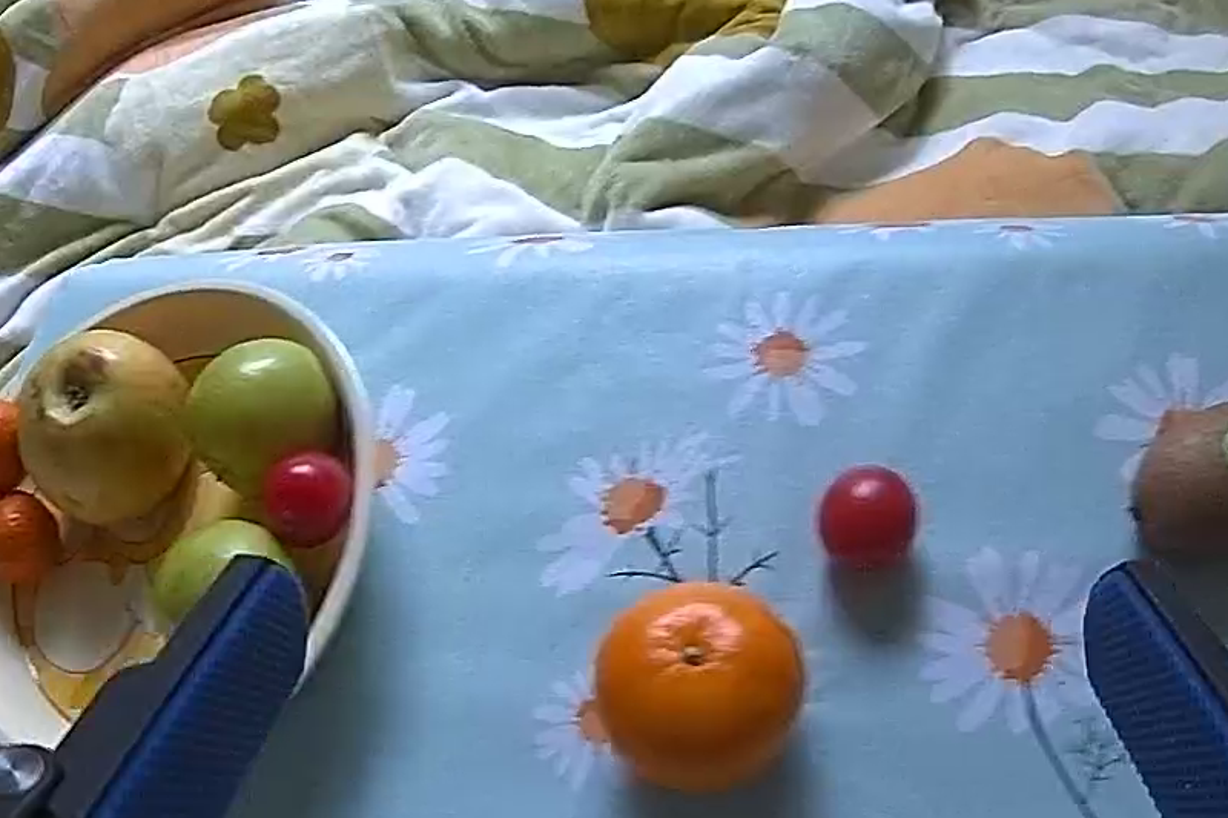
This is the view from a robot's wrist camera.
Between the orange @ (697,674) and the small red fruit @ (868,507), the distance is 3 inches.
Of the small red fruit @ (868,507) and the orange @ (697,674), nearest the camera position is the orange.
